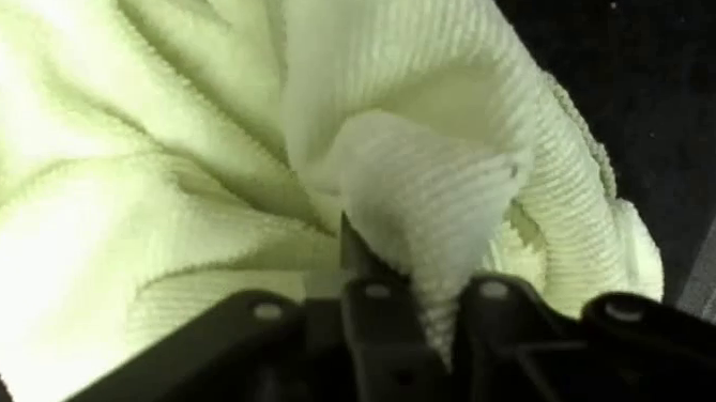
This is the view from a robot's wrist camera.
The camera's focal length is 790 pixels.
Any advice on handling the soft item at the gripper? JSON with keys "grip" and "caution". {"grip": "pinch a raised fold between the fingers", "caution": "it's floppy, so lift slowly and keep loose fabric from snagging in the gripper"}
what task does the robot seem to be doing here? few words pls gripping or picking up a cloth
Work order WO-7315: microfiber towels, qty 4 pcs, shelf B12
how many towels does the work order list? 4 pcs
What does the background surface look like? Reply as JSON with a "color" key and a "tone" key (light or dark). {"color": "black", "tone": "dark"}
Say the depth of the pale green cloth @ 52,188. Give it in cm. No need to be exact. 18
